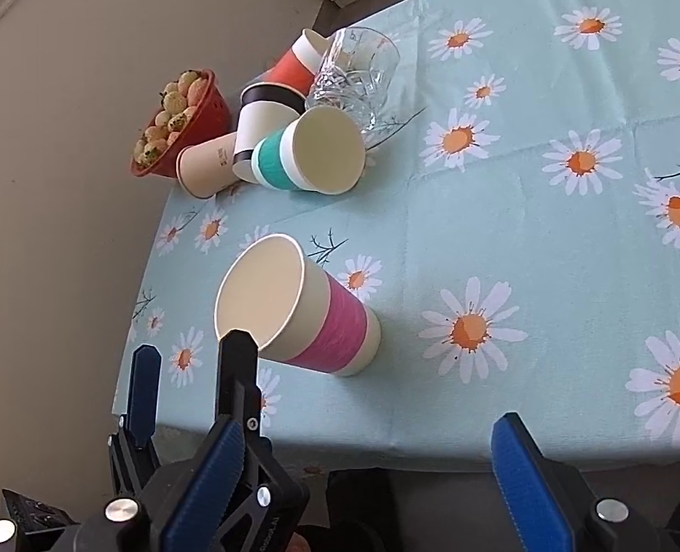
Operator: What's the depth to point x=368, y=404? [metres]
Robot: About 0.285 metres.
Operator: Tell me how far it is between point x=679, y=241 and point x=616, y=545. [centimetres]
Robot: My estimate is 21.0 centimetres.
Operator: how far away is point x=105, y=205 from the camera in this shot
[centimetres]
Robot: About 82.9 centimetres from the camera.
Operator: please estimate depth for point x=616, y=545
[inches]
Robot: That's 2.2 inches.
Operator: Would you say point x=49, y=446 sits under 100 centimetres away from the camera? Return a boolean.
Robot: true
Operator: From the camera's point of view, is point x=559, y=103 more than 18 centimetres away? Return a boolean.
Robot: true
